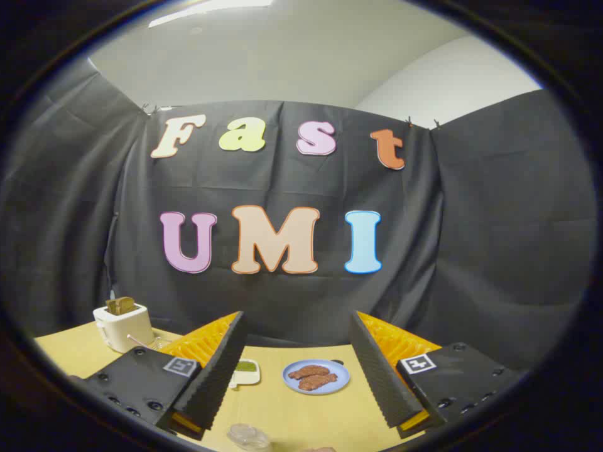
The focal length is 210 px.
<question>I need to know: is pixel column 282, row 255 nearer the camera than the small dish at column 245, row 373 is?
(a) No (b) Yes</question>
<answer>(a) No</answer>
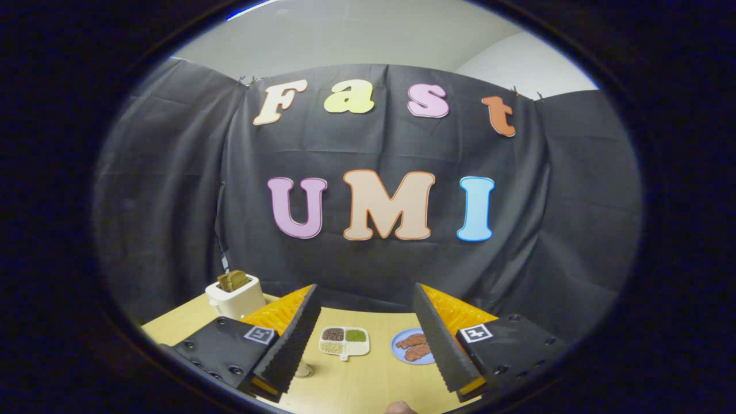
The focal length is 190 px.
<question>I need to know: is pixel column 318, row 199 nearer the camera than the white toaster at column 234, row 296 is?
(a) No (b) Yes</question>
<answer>(a) No</answer>
